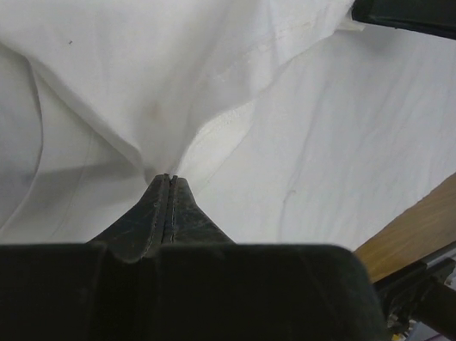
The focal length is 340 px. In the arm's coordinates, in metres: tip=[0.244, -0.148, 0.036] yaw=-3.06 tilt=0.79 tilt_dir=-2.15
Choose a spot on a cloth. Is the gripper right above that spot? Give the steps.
Cloth: at (177, 57)
Where the gripper would land: (160, 175)
Error right in the picture ≈ 0.014 m
Error up in the picture ≈ 0.053 m
Picture right, in the arm's axes = (cos(yaw), sin(yaw)) = (cos(-3.06), sin(-3.06)) = (-0.997, -0.082)
Picture up, in the arm's axes = (-sin(yaw), cos(yaw)) = (0.082, -0.997)
Move = error right · picture right + error up · picture up = 0.014 · (-0.997, -0.082) + 0.053 · (0.082, -0.997) = (-0.010, -0.054) m
Target = tip + move = (0.244, -0.148) + (-0.010, -0.054) = (0.234, -0.202) m
Length of the move = √((-0.010)² + (-0.054)²) = 0.055 m
Lined up (within 0.02 m)? 0.055 ≥ 0.02, so no
